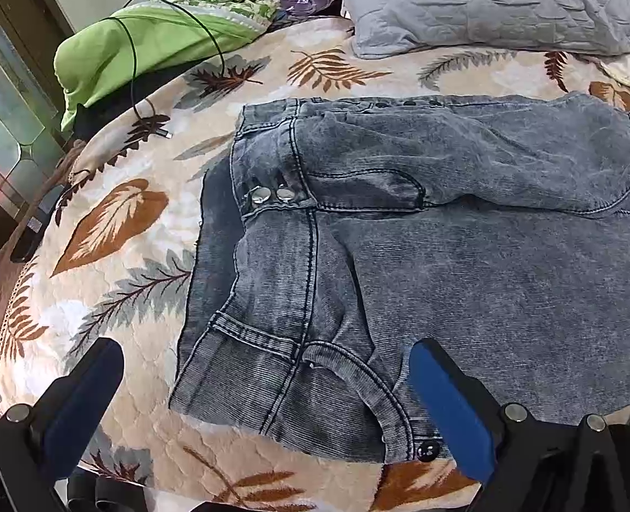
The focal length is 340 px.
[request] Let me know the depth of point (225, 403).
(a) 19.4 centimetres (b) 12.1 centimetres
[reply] a
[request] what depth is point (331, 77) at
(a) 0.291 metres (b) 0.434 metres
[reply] b
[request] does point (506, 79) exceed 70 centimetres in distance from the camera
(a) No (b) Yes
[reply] a
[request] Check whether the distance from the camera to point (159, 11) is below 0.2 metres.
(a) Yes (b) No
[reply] b
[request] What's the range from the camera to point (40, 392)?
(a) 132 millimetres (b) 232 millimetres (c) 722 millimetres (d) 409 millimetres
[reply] b
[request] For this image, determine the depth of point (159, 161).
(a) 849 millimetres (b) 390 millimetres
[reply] b
